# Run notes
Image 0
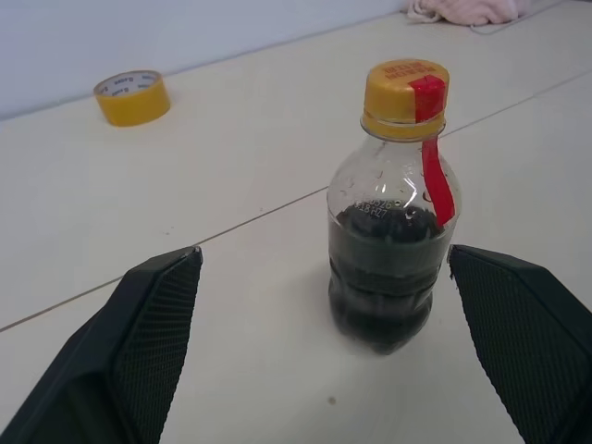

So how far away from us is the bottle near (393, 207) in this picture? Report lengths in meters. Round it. I'd say 0.15 meters.
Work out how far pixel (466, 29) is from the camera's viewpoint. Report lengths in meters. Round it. About 0.65 meters from the camera.
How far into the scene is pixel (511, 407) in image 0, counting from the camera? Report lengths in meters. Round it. I'd say 0.08 meters.
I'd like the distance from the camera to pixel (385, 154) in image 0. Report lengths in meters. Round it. Estimated at 0.14 meters.
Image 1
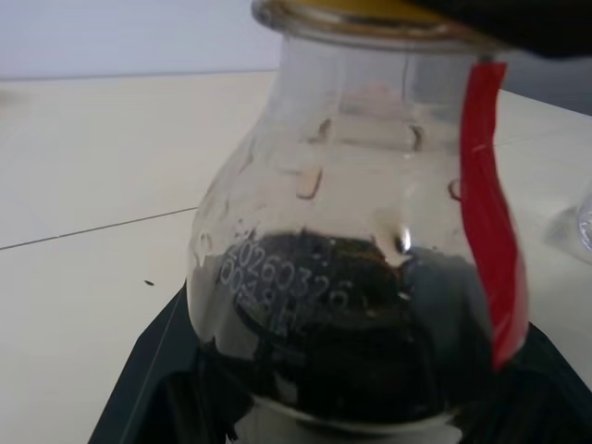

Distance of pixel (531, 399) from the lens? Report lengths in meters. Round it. Around 0.07 meters.
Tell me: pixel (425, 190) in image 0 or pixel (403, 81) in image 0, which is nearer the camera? Pixel (403, 81) in image 0 is nearer the lens.
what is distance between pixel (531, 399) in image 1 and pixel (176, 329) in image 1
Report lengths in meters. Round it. About 0.07 meters apart.
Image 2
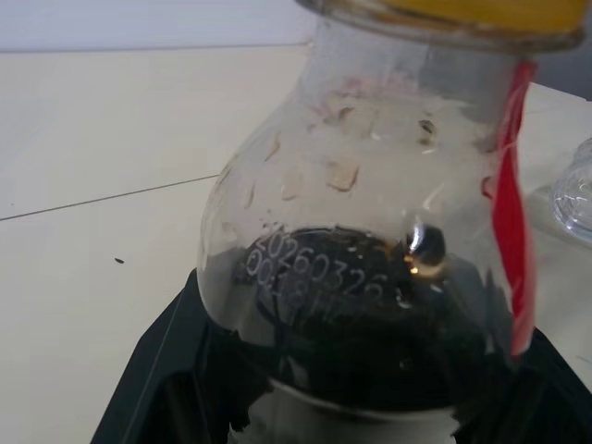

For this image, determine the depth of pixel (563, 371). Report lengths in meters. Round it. Estimated at 0.07 meters.
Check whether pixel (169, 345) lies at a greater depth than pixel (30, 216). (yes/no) no
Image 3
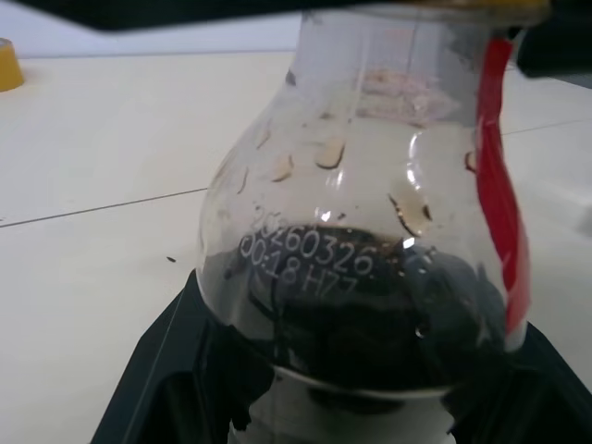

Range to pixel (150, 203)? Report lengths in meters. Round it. Looks like 0.24 meters.
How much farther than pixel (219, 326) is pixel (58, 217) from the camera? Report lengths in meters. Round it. Pixel (58, 217) sits 0.15 meters further back.
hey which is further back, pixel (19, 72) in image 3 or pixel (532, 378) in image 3 Pixel (19, 72) in image 3 is more distant.
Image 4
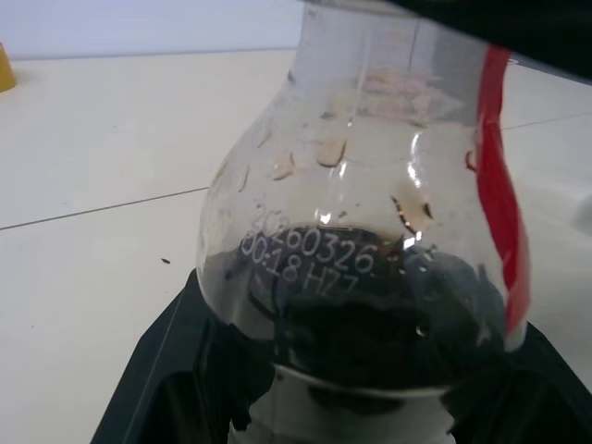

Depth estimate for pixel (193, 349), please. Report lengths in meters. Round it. 0.06 meters or so.
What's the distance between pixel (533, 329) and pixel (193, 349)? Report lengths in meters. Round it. I'd say 0.07 meters.
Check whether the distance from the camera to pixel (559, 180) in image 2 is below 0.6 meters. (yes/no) yes
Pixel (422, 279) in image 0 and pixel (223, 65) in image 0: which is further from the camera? It would be pixel (223, 65) in image 0.
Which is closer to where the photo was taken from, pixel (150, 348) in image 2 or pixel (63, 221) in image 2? Closer: pixel (150, 348) in image 2
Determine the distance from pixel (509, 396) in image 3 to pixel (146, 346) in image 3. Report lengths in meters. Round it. Around 0.07 meters, point to point.
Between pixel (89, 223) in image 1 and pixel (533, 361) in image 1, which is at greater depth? Pixel (89, 223) in image 1 is the farther one.
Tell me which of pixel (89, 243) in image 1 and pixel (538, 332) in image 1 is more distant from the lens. Pixel (89, 243) in image 1 is farther.
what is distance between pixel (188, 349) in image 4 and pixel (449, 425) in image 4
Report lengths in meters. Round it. Straight line: 0.05 meters.
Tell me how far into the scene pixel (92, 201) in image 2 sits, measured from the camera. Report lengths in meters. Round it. About 0.24 meters from the camera.
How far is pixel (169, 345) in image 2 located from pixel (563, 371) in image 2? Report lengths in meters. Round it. Roughly 0.07 meters in a straight line.
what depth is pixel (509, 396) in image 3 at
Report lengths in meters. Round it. About 0.07 meters.
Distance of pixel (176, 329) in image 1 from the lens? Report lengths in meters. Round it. Somewhere near 0.07 meters.
